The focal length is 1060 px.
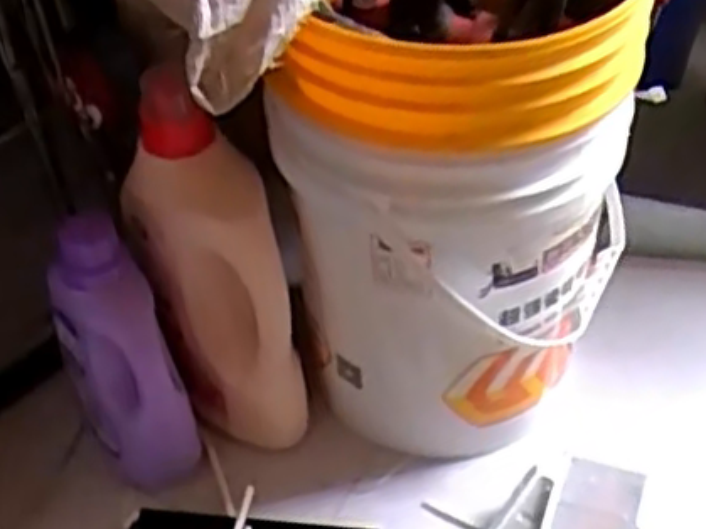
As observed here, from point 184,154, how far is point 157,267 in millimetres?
106

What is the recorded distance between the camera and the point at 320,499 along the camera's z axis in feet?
3.291

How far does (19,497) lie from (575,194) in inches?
21.95

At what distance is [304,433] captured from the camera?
1.043 meters

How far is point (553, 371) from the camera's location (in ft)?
3.328

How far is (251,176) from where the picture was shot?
898 mm

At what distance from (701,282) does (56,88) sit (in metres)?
0.703

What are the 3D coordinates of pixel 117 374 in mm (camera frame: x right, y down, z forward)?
(-206, 96, 935)

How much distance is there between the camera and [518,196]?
794mm

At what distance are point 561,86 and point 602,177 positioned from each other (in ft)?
0.388

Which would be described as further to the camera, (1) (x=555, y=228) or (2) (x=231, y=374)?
(2) (x=231, y=374)

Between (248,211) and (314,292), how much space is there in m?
0.110

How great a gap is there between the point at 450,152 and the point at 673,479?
405 mm

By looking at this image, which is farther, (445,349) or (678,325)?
(678,325)

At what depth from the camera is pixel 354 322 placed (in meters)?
0.938

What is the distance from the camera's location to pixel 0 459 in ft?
3.145

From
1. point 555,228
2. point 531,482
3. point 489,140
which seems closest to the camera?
point 489,140

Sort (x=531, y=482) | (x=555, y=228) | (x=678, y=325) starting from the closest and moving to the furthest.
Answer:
(x=555, y=228), (x=531, y=482), (x=678, y=325)

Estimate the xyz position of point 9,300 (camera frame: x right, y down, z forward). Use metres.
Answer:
(-0.342, 0.036, 1.064)

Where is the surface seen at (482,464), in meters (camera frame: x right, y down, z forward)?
(0.122, 0.187, 1.000)

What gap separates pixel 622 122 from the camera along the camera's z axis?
2.669 ft

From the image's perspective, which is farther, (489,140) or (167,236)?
(167,236)

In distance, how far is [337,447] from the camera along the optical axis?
1040mm
